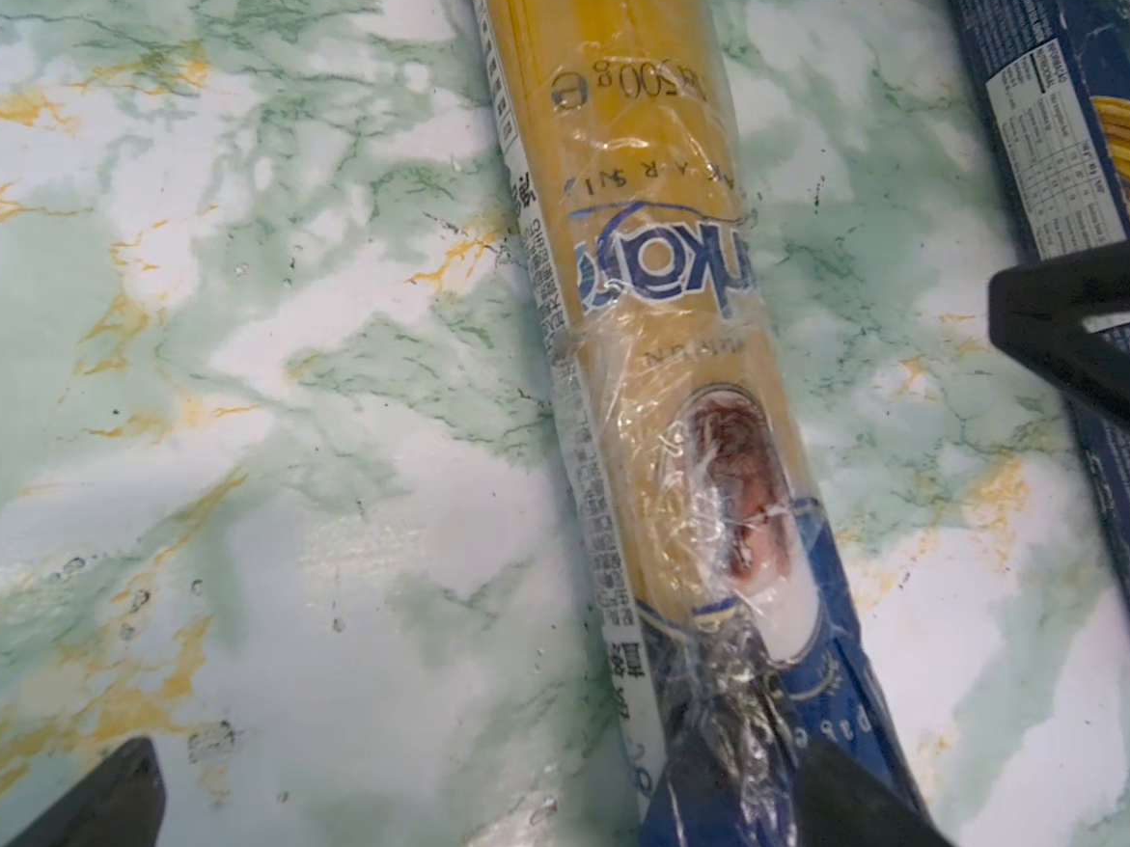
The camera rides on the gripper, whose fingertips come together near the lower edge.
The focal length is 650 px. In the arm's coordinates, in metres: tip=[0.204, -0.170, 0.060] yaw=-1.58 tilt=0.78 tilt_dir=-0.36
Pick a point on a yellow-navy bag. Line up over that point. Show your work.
Yellow-navy bag: at (640, 284)
Where the gripper would land: (390, 709)
Error right in the image ≈ 0.048 m
Error up in the image ≈ 0.086 m
Image right, in the arm's axes = (cos(yaw), sin(yaw)) = (cos(-1.58), sin(-1.58)) = (-0.009, -1.000)
Image up, in the arm's axes = (-sin(yaw), cos(yaw)) = (1.000, -0.009)
Move = error right × image right + error up × image up = 0.048 × (-0.009, -1.000) + 0.086 × (1.000, -0.009) = (0.086, -0.049) m
Goal = tip + move = (0.204, -0.170) + (0.086, -0.049) = (0.290, -0.219) m
Distance to move = √(0.086² + (-0.049)²) = 0.099 m
Lined up to begin with (within 0.02 m)? 0.099 ≥ 0.02, so no
